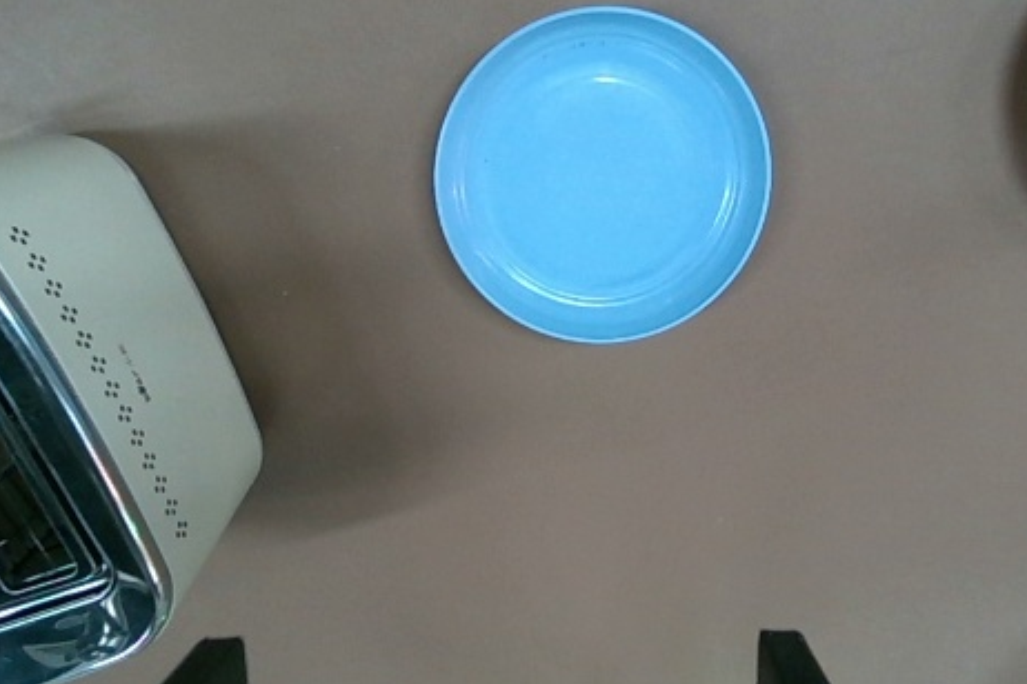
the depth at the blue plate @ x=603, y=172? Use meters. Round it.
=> approx. 0.52 m
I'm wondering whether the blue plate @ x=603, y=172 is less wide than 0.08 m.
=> no
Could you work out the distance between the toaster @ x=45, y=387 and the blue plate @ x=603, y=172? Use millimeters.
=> approx. 314 mm
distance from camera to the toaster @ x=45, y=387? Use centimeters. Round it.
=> approx. 37 cm
